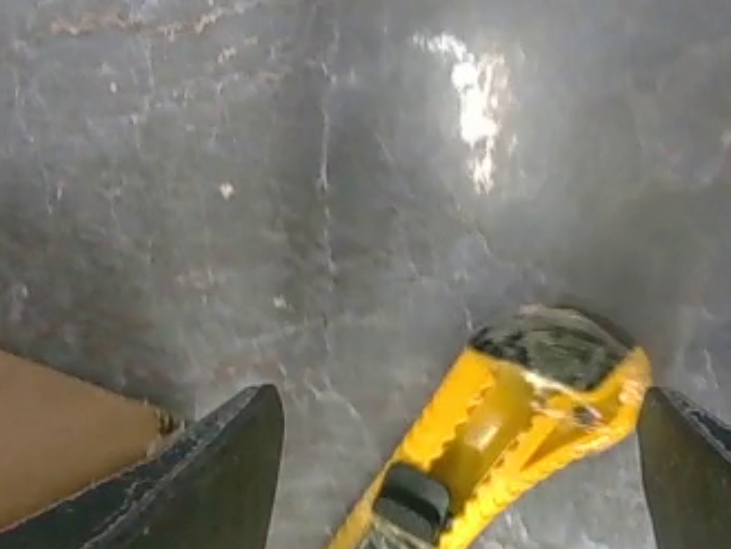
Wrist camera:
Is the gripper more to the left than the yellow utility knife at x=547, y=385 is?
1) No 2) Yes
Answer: 2
